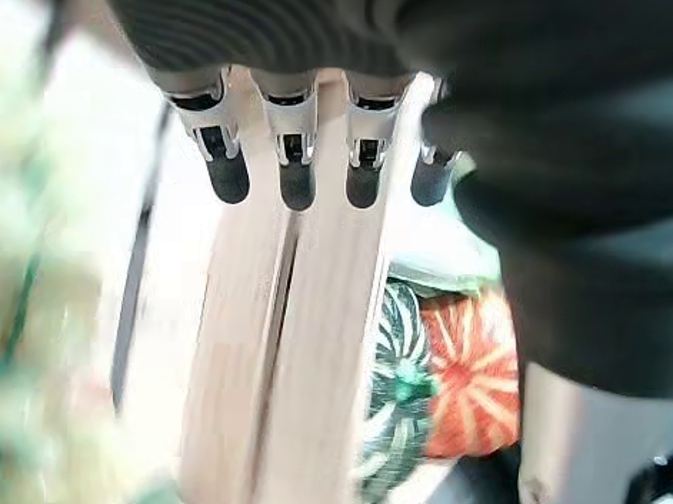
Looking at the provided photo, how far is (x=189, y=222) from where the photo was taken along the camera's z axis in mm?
268

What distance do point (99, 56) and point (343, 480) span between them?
0.840 feet

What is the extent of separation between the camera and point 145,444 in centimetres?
26.2

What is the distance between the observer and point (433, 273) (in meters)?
0.392

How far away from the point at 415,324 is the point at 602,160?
1.160 feet

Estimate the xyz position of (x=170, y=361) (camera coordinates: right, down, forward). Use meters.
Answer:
(-0.103, 0.068, 0.269)

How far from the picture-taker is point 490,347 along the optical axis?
50.8cm

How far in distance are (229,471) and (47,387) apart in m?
0.137

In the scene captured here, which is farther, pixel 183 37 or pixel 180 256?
pixel 180 256

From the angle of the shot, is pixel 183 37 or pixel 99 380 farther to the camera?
pixel 99 380

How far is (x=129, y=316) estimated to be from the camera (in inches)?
9.53

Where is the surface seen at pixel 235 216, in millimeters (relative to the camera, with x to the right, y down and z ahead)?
(-67, -23, 297)

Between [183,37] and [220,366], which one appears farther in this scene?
[220,366]

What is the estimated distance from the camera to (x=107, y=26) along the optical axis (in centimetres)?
21.7

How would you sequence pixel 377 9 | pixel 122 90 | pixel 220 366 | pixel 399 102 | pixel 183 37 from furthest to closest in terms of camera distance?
pixel 220 366 → pixel 122 90 → pixel 399 102 → pixel 183 37 → pixel 377 9

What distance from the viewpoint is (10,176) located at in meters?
0.187

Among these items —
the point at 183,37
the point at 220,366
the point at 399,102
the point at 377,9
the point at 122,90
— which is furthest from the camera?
the point at 220,366

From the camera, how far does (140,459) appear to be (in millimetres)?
260

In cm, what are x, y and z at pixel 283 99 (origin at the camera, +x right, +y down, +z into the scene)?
(-1.5, -4.2, 12.8)

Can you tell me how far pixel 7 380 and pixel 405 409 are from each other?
0.868ft

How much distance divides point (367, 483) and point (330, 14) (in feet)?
1.021

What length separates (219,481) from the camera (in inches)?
11.48

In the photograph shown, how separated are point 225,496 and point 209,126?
0.253 m
